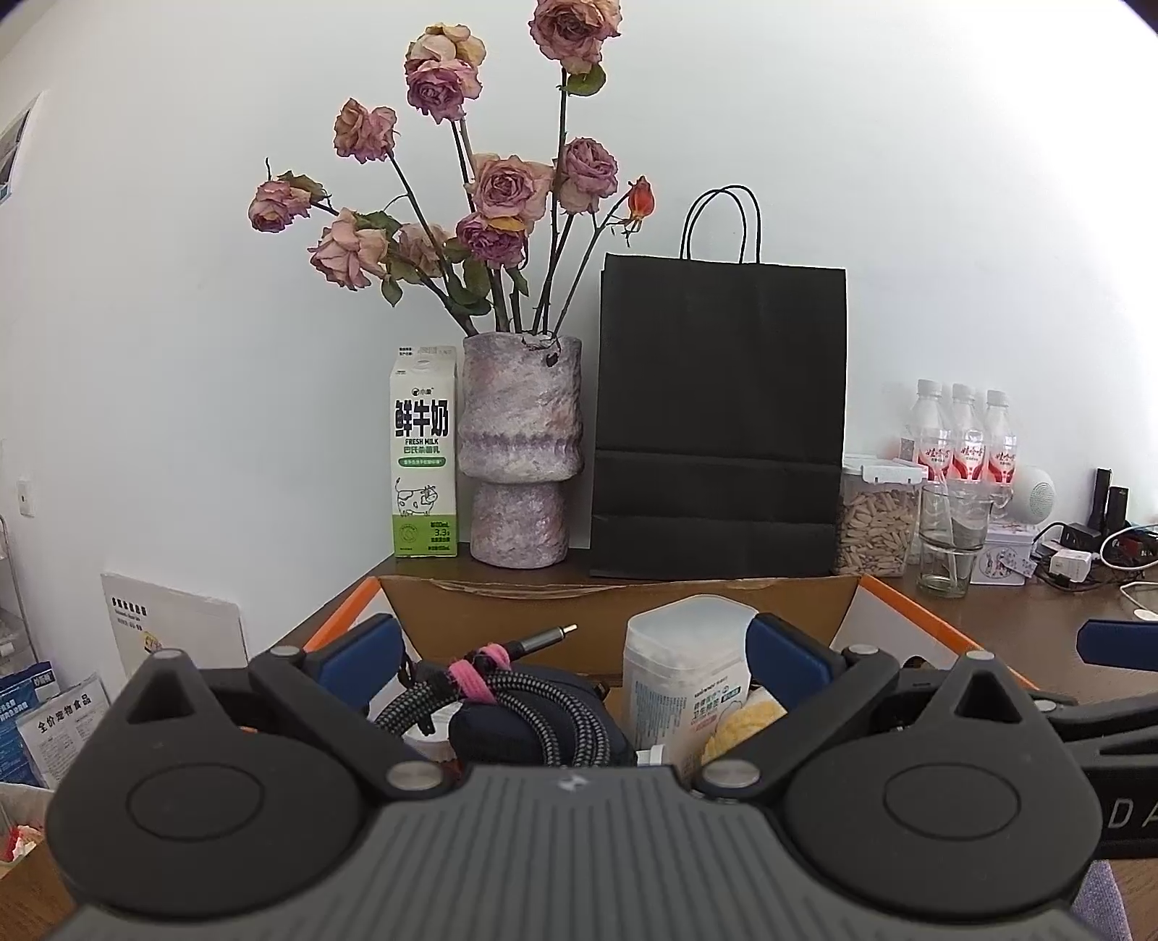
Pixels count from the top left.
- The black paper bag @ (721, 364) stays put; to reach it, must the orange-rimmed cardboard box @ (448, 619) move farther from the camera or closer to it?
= farther
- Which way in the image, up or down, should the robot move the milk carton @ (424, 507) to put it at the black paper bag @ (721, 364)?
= up
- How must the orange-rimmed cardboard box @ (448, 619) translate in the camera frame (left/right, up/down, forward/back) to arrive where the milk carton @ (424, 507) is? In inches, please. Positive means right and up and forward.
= -3.4, 2.4, 10.0
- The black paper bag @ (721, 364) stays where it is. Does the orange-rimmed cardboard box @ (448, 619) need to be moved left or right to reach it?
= right
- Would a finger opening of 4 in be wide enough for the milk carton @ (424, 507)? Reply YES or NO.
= YES
